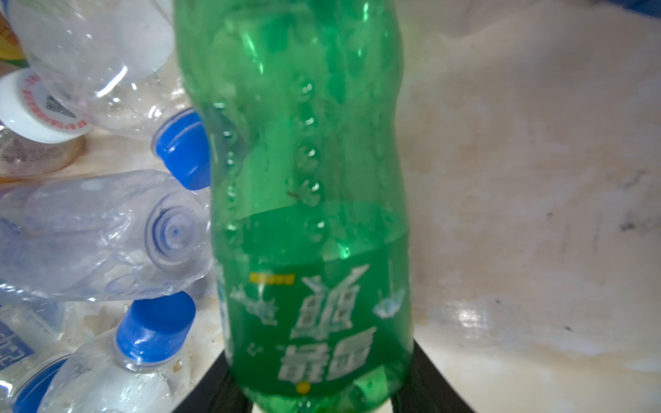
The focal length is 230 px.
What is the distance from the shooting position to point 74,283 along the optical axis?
0.333ft

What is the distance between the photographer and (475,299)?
0.317 feet

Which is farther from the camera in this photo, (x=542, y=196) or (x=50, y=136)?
(x=50, y=136)

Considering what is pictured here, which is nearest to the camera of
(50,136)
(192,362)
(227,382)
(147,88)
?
(227,382)

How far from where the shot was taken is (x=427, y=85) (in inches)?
3.61

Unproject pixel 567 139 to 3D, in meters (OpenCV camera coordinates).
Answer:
(0.087, -0.019, 0.082)

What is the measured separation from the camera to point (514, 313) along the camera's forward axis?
9.3cm

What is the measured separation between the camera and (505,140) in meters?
0.087

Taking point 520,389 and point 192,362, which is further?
point 192,362

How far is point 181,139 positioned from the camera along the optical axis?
8.4 centimetres

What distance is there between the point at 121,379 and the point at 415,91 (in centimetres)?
17.9

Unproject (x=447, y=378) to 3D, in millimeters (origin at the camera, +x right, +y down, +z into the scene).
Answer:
(57, 76, 104)

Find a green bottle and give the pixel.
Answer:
[304, 161]

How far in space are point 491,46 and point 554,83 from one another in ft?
0.080

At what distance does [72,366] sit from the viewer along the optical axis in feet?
0.377

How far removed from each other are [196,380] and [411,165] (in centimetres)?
17.5

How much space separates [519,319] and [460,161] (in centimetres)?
6.4

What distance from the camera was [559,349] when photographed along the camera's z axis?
91 millimetres
